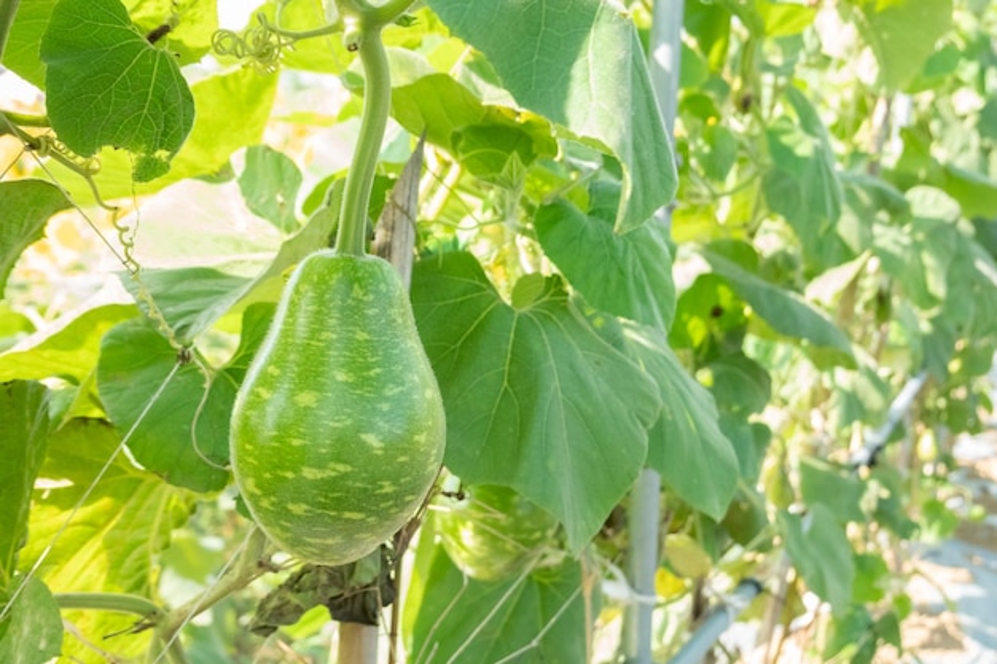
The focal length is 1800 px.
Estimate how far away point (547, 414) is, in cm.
108.7
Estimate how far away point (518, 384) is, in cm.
110.2
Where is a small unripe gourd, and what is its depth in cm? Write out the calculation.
Location: (336, 413)
Opposite edges: (324, 562), (352, 257)
Size in the image = sqrt((352 - 324)**2 + (562 - 257)**2) = 306 px
Physical size ~ 13.6 cm
Distance = focal length * physical size / size in the image = 1800 * 13.6 / 306 = 80.0 cm
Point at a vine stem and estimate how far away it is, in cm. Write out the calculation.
Location: (109, 602)
Opposite edges: (54, 596), (161, 610)
Size in the image = sqrt((161 - 54)**2 + (610 - 596)**2) = 108 px
Physical size ~ 6.0 cm
Distance = focal length * physical size / size in the image = 1800 * 6.0 / 108 = 100.0 cm
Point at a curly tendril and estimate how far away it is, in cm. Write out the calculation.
Location: (140, 287)
Opposite edges: (115, 212), (182, 363)
Size in the image = sqrt((182 - 115)**2 + (363 - 212)**2) = 165 px
Physical size ~ 9.0 cm
Distance = focal length * physical size / size in the image = 1800 * 9.0 / 165 = 98.2 cm
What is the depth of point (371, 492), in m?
0.78
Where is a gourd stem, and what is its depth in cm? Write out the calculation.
Location: (365, 142)
Opposite edges: (351, 253), (379, 26)
Size in the image = sqrt((379 - 351)**2 + (253 - 26)**2) = 229 px
Physical size ~ 10.2 cm
Distance = focal length * physical size / size in the image = 1800 * 10.2 / 229 = 80.2 cm
